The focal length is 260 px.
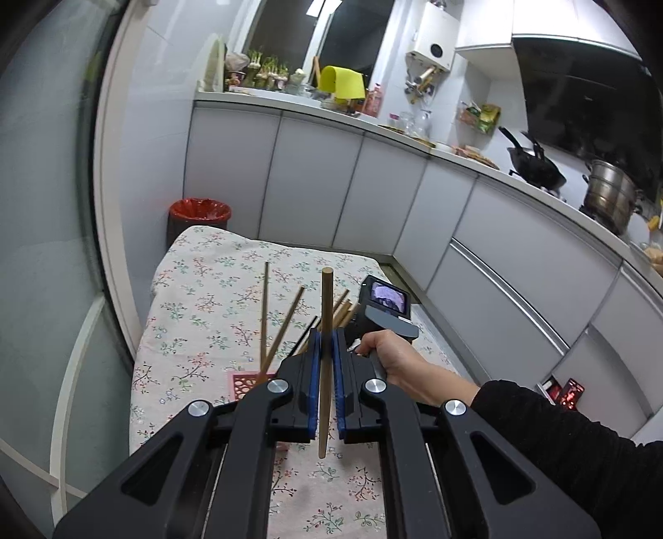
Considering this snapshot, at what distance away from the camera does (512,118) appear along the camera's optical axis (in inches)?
42.51

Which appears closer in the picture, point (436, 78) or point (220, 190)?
point (220, 190)

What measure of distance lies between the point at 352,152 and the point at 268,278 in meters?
0.81

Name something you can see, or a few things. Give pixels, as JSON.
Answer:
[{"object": "round tan wooden chopstick", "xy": [325, 332]}]

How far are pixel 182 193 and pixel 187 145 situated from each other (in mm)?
221

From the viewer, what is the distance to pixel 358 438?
66mm

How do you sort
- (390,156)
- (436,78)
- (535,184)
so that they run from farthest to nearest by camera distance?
(436,78), (390,156), (535,184)

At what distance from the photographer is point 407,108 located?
148.0 cm

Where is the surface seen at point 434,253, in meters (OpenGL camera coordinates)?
(0.522, 0.099, -1.161)

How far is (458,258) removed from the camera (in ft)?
3.31

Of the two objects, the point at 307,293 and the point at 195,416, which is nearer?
the point at 195,416

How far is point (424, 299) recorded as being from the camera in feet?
4.01

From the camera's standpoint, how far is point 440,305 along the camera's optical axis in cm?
110.7

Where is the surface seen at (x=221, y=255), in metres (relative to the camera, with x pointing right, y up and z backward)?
(-0.264, 0.047, -0.601)

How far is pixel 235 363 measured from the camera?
0.38 metres

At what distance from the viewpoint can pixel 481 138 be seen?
134.2cm

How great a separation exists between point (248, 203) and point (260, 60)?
100.9 centimetres

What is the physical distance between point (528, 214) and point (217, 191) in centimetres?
127.1
